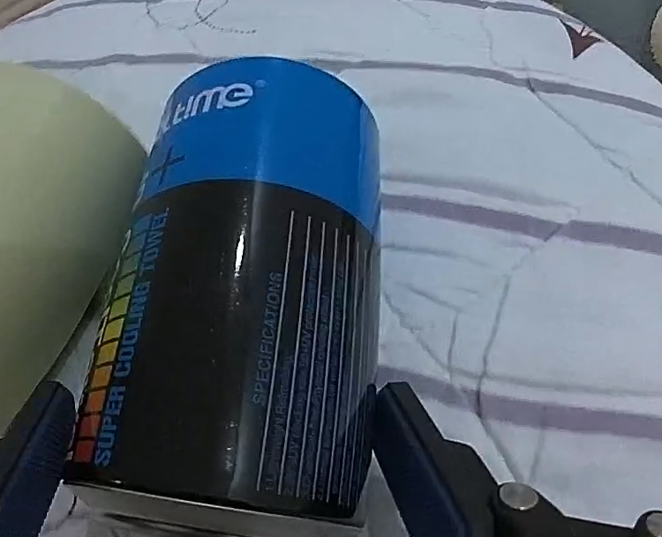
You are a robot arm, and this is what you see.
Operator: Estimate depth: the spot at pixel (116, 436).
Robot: Close to 86 mm.
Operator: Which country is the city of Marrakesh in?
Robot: Morocco
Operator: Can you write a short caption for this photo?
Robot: A gripper holds a container labelled as a super cooling towel.
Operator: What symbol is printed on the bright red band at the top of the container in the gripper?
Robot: The band is blue, not red, and it has a plus sign on it.
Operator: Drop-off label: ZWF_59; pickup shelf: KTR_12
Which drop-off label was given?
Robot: ZWF_59
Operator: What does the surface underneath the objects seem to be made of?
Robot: Fabric, perhaps cotton
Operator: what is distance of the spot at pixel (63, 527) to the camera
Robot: About 130 mm.
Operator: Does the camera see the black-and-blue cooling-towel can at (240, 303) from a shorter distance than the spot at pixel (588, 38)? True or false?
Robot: true
